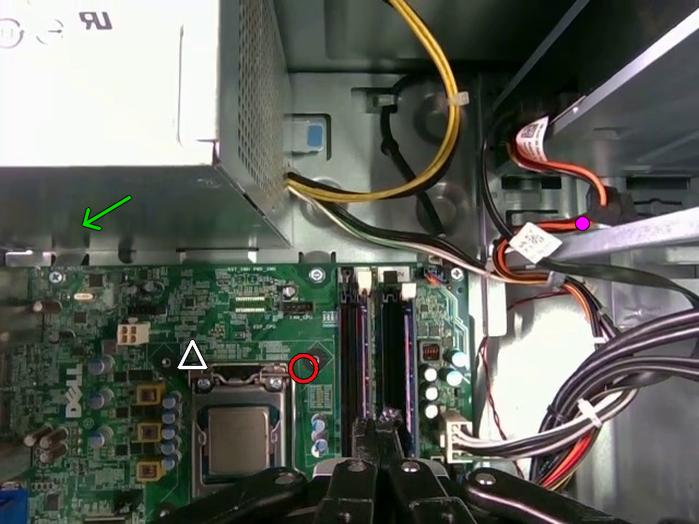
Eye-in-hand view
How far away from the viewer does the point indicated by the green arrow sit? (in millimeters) Approx. 150 millimeters.
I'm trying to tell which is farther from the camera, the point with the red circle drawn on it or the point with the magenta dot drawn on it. The point with the red circle drawn on it.
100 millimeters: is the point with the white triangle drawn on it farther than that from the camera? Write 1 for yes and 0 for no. 1
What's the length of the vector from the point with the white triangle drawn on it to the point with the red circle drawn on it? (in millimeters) Approx. 57 millimeters.
